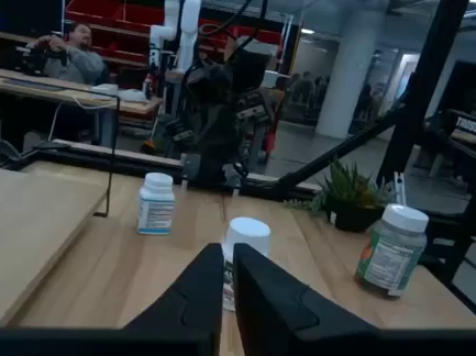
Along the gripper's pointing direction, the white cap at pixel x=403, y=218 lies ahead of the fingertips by 12.1 inches.
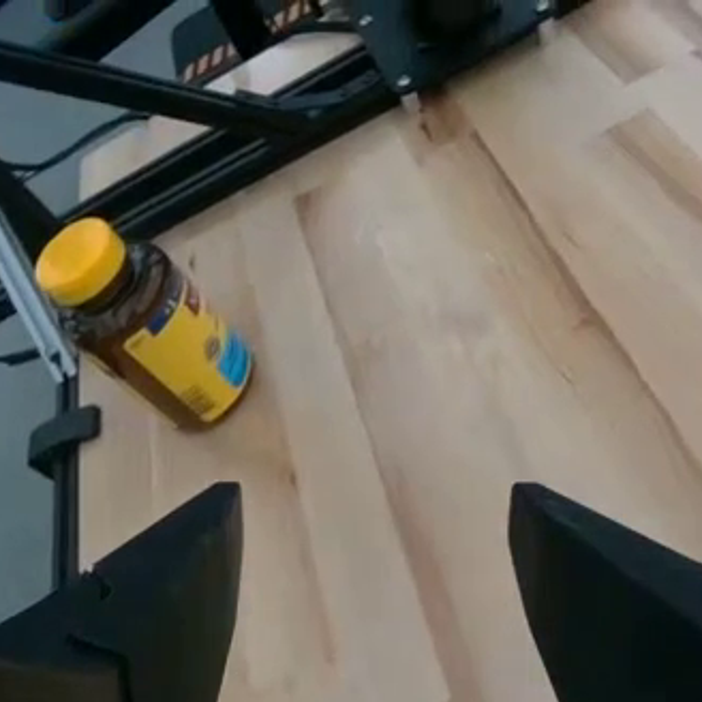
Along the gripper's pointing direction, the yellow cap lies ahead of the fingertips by 10.1 inches.
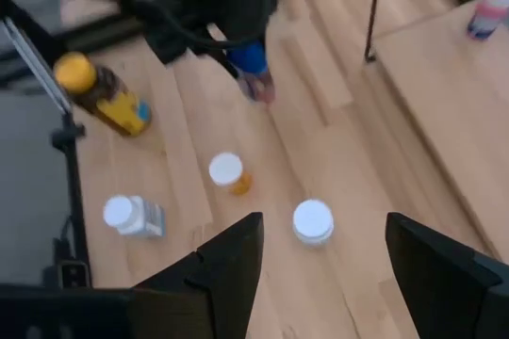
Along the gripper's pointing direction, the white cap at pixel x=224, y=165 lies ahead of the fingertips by 11.6 inches.
